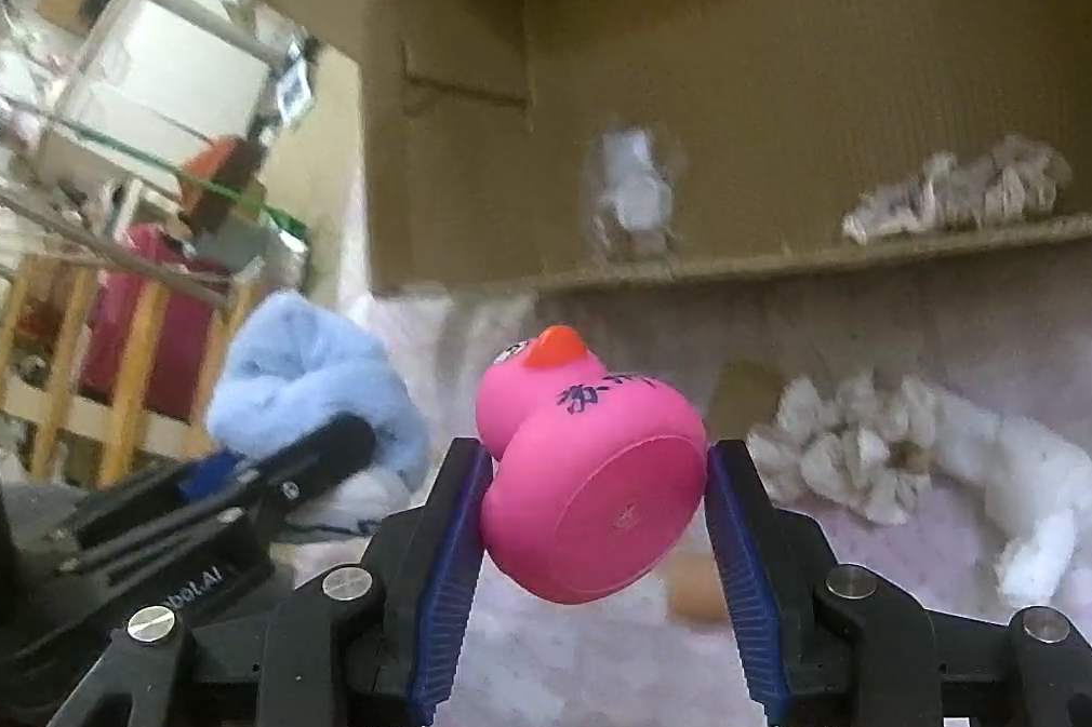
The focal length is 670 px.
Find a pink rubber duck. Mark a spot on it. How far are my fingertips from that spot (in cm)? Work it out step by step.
Where the fingertips would meet: pixel (606, 473), depth ≈ 12.9 cm
Pink rubber duck: pixel (585, 483), depth ≈ 10.1 cm
Ahead = object depth − fingertip depth = 10.1 − 12.9 = -2.8 cm
Right of the fingertips ≈ -0.4 cm
Down from the fingertips ≈ -0.6 cm
Straight-line distance = √(ahead² + right² + down²) = √((-2.8)² + (-0.4)² + (-0.6)²) = 2.9 cm
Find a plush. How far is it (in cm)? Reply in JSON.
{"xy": [315, 396], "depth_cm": 19.5}
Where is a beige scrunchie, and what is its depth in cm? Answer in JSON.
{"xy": [962, 191], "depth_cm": 18.8}
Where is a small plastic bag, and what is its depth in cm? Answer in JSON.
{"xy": [633, 191], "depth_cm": 28.9}
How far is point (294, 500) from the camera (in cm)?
15.9
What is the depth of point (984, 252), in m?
0.187
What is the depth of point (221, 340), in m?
1.457
